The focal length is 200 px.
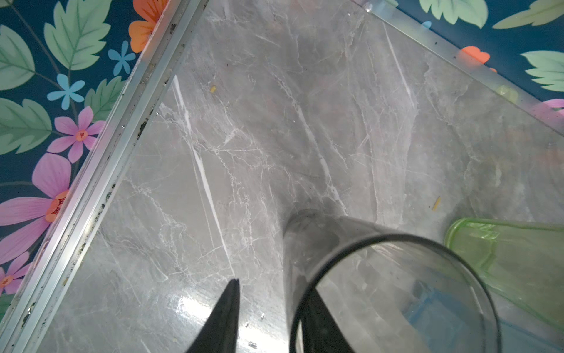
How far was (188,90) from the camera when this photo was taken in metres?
0.210

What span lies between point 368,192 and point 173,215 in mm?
213

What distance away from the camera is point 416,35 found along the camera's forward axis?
23.0cm

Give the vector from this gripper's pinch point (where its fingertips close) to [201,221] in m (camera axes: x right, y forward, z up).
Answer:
(-0.073, 0.116, 0.008)

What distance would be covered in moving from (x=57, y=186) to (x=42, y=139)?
0.064 meters

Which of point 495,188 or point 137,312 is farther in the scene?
point 495,188

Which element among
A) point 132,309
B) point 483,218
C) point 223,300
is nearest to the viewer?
point 223,300

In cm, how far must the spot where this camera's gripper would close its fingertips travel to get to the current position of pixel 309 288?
2.4

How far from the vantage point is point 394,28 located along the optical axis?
0.736 feet

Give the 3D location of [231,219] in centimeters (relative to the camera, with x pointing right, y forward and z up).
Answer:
(-4.2, 21.2, -4.1)

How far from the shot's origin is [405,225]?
0.732ft

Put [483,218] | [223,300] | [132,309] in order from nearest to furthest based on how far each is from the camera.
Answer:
1. [223,300]
2. [132,309]
3. [483,218]

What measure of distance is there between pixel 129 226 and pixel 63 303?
0.099 meters

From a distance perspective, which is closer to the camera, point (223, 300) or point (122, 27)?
point (223, 300)

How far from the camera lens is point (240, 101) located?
212mm

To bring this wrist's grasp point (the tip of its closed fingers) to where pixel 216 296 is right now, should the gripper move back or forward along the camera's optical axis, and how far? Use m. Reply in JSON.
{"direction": "forward", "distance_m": 0.117}

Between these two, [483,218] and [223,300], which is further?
[483,218]

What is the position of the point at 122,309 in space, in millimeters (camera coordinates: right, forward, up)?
(-155, 206, -128)

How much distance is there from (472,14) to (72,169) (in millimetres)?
484

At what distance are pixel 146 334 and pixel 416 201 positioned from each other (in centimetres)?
32.4

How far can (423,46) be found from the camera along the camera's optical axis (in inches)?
9.08

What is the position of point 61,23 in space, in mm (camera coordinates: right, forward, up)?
(-180, 170, 126)

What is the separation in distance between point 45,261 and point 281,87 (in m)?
0.341

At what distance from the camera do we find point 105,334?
206 millimetres

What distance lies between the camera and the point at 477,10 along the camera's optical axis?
0.675ft

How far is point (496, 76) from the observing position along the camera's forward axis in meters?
0.239

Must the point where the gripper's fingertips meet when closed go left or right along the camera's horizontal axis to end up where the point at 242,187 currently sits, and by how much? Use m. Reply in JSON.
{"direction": "left", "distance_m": 0.030}
